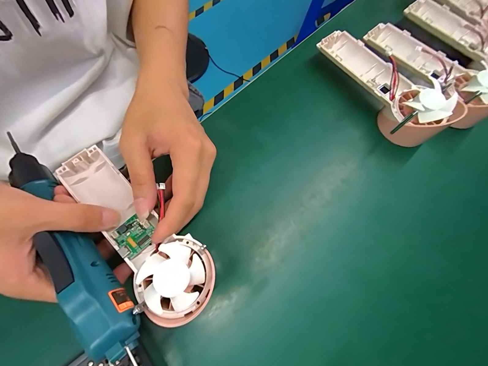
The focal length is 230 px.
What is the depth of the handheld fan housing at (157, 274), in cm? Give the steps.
Edge pixels: (91, 146), (195, 318)
Real span ≈ 17.5 cm
Span in pixels = √((195 - 91)² + (318 - 146)²) = 201 px
Distance from the camera = focal length × real span / span in pixels = 230 × 17.5 / 201 = 20.0 cm
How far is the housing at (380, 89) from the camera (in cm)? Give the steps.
Edge pixels: (338, 30), (422, 143)
Real span ≈ 17.4 cm
Span in pixels = √((422 - 338)² + (143 - 30)²) = 141 px
Distance from the camera = focal length × real span / span in pixels = 230 × 17.4 / 141 = 28.4 cm
